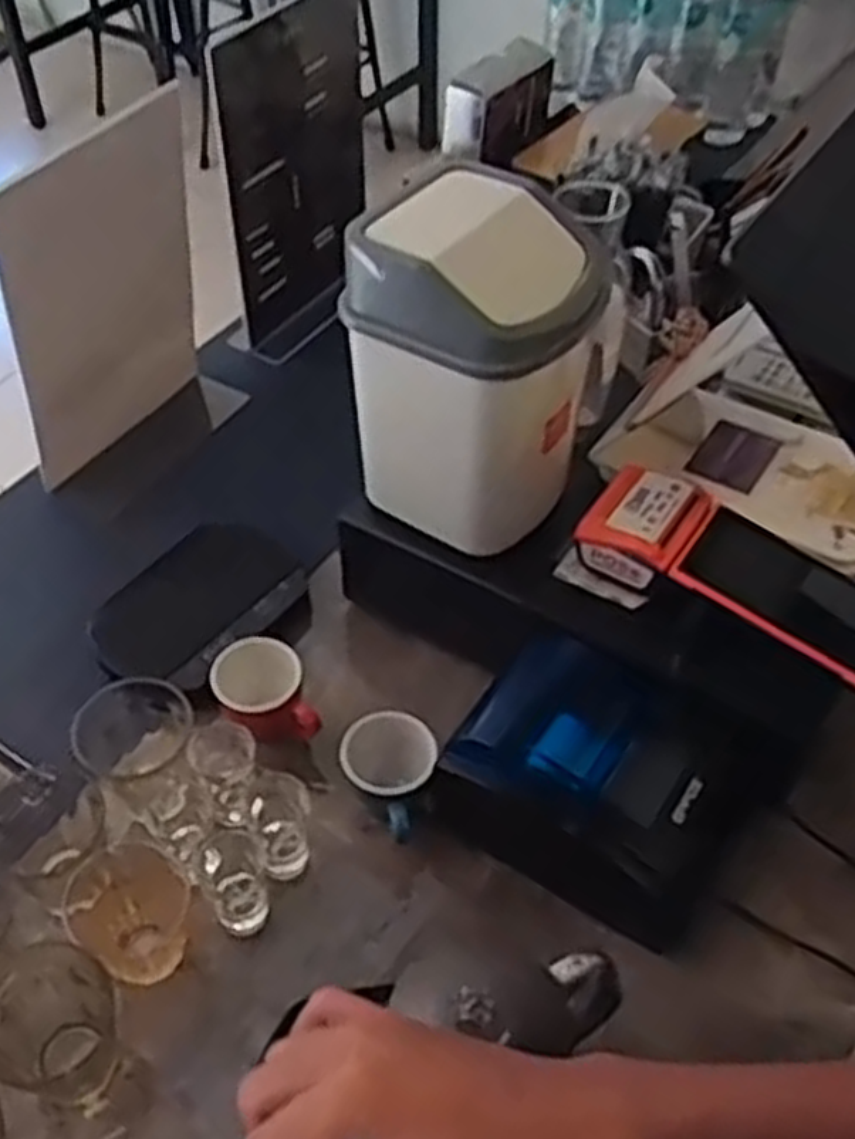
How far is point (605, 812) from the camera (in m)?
0.64
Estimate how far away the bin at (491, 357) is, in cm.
71.3
